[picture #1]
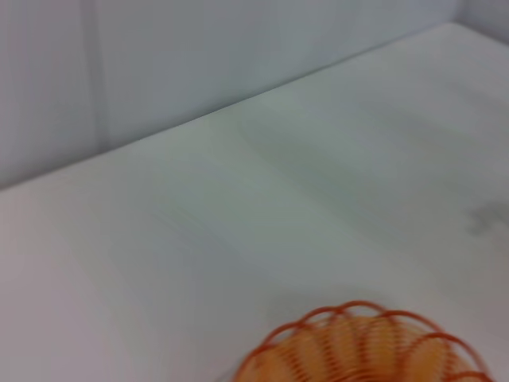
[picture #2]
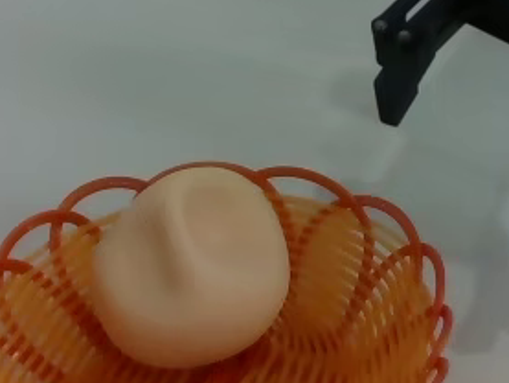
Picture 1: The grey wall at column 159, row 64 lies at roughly 483 mm from the camera.
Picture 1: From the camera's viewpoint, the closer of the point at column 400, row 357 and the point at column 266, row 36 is the point at column 400, row 357.
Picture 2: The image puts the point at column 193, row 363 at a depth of 352 mm.
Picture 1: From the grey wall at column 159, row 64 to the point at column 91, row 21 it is 88 mm.
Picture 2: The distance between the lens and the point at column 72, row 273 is 383 mm.
